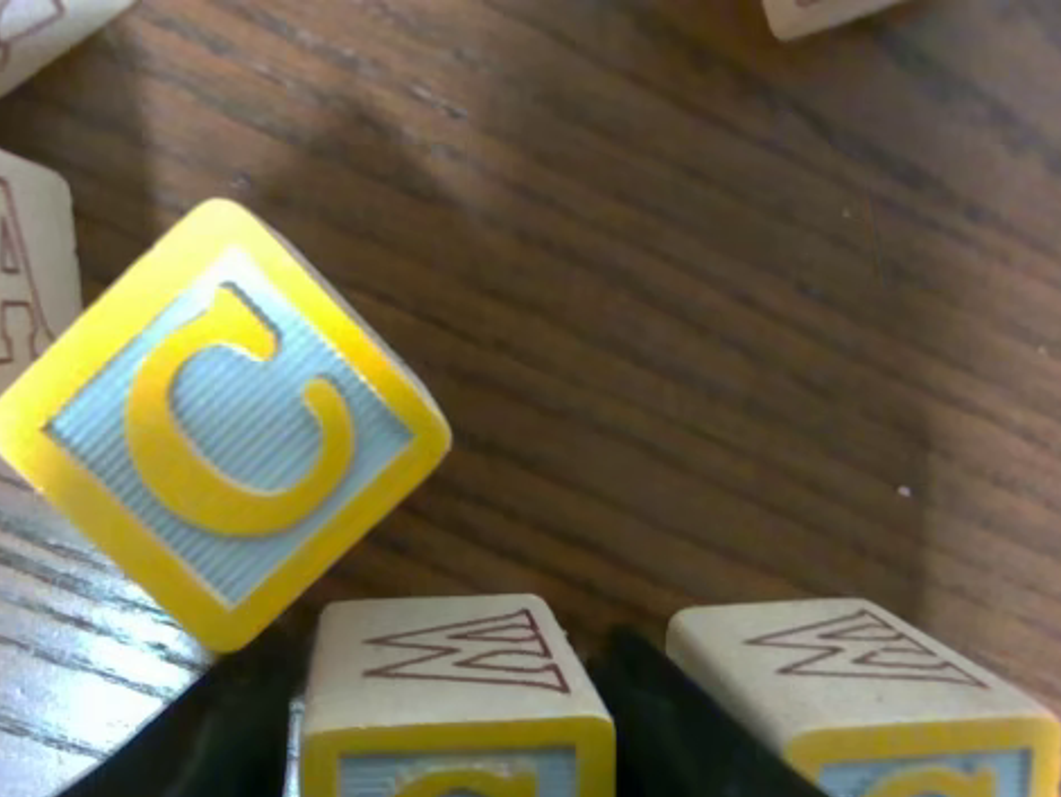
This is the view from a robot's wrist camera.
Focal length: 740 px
**What's the grasp width for the yellow cube near <222, 427>? Round it.**
3 cm

**How far is the yellow cube near <222, 427> from me, looking through this camera? Round it.**
6 cm

